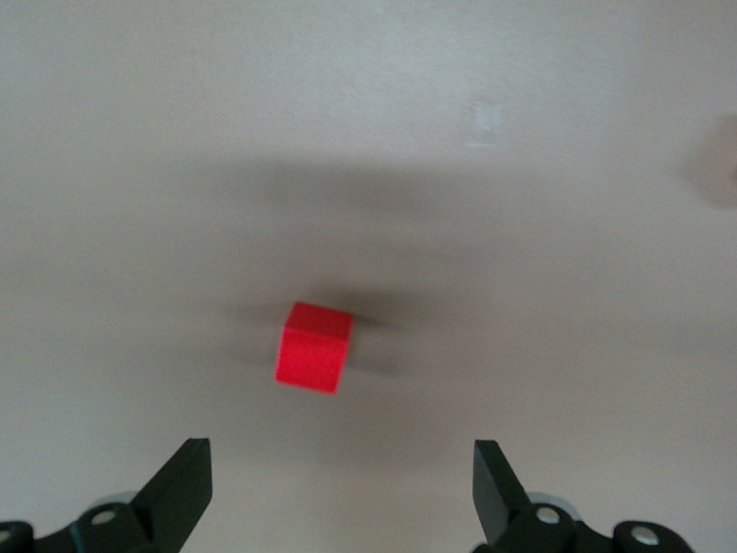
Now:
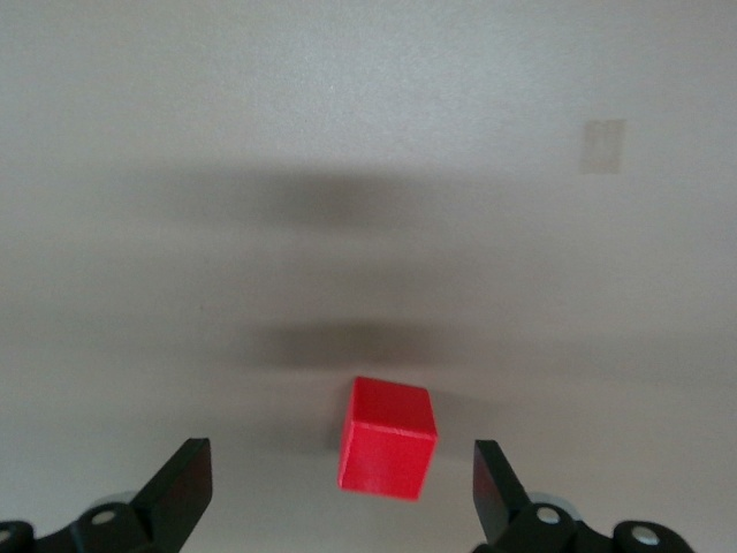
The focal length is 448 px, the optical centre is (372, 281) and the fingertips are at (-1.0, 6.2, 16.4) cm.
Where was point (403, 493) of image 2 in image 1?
[324, 387]
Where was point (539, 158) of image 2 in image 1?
[431, 132]
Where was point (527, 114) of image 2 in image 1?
[421, 96]
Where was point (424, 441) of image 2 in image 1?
[338, 345]
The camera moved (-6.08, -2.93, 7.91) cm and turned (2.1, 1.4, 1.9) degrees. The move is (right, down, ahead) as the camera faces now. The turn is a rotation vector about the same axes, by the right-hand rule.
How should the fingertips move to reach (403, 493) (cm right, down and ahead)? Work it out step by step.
Same point in image 1: (324, 387)
Lens distortion: small
Without the rotation = (324, 387) rotated by (-2.1, -1.4, -1.9) degrees = (316, 407)
Shift in x = 316 - 403 = -87 px
Pixels from centre = 316 - 372 = -56 px
Depth = (focal length * move right - pixels from centre * move ahead) / shift = (448 * (-6.08) - (-56) * 7.91) / (-87) = (-2723.84 - (-442.96)) / (-87) = -2280.88 / (-87) = 26.2 cm
Right of the camera = (x - centre x) * depth / focal length = (403 - 372) * 26.2 / 448 = 1.8 cm
Down from the camera = (y - centre y) * depth / focal length = (493 - 281) * 26.2 / 448 = 12.4 cm
Offset = (right, down, depth) - fingertips = (1.8, 12.4, 26.2) - (-1.0, 6.2, 16.4) = (2.8, 6.2, 9.8) cm
Would closing now pinch that exact spot? no
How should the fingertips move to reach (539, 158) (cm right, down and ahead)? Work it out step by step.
Same point in image 1: (431, 132)
Lens distortion: small
Without the rotation = (431, 132) rotated by (-2.1, -1.4, -1.9) degrees = (415, 149)
Shift in x = 415 - 539 = -124 px
Pixels from centre = 415 - 372 = 43 px
Depth = (focal length * move right - pixels from centre * move ahead) / shift = (448 * (-6.08) - 43 * 7.91) / (-124) = (-2723.84 - 340.13) / (-124) = -3063.97 / (-124) = 24.7 cm
Right of the camera = (x - centre x) * depth / focal length = (539 - 372) * 24.7 / 448 = 9.2 cm
Down from the camera = (y - centre y) * depth / focal length = (158 - 281) * 24.7 / 448 = -6.8 cm
Offset = (right, down, depth) - fingertips = (9.2, -6.8, 24.7) - (-1.0, 6.2, 16.4) = (10.2, -13.0, 8.3) cm
Would closing now pinch that exact spot? no
